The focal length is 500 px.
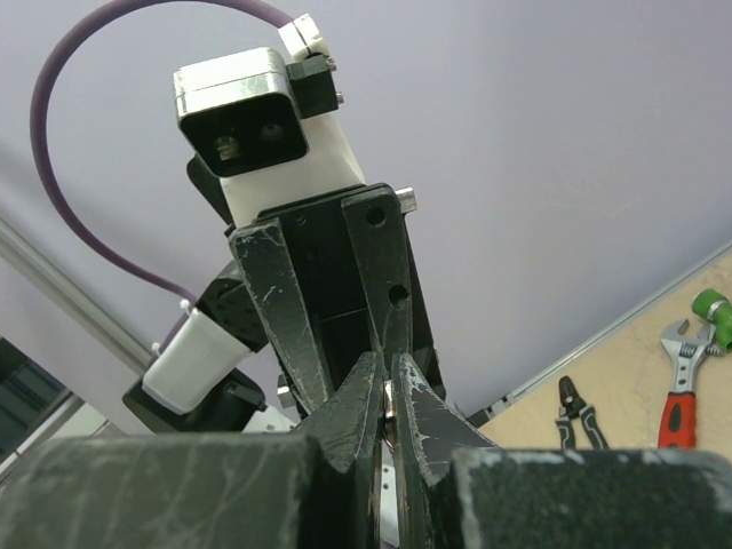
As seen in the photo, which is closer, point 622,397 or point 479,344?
point 622,397

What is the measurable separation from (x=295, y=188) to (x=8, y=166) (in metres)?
0.61

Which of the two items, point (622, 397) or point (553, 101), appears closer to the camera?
point (622, 397)

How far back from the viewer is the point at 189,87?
180 mm

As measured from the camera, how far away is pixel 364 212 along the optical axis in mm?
193

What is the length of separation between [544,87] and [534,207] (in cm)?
16.5

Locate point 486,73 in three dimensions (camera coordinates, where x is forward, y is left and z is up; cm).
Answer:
(65.2, -16.1, 26.6)

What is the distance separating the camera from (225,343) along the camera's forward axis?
38.3 centimetres

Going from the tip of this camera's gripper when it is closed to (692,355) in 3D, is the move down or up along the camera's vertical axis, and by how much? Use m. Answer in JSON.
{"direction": "down", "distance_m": 0.071}

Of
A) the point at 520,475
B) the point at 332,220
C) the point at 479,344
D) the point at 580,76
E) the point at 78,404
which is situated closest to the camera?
the point at 520,475

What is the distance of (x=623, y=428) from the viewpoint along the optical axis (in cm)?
58.4

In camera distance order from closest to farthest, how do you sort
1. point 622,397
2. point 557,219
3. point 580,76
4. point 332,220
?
point 332,220, point 622,397, point 580,76, point 557,219

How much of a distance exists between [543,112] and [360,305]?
22.79 inches

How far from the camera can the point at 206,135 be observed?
185 millimetres

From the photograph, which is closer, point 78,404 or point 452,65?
point 452,65

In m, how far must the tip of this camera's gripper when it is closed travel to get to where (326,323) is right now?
0.06

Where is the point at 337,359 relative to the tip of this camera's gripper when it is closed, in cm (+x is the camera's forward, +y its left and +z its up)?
(5.8, 1.8, -0.7)

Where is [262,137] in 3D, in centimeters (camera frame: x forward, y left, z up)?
(19.0, 3.9, 5.1)

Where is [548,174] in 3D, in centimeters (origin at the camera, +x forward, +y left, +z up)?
(70.0, -26.3, 14.4)

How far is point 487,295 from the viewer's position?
29.82 inches

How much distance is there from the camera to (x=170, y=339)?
0.46 m

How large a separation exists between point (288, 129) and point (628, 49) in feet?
2.13

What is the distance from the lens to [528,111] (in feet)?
2.20

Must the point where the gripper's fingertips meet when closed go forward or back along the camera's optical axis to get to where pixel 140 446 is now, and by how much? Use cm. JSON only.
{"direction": "back", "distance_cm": 11.4}

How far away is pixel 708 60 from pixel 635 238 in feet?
0.86

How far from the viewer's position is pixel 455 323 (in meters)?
0.77

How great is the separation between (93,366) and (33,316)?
5.06 inches
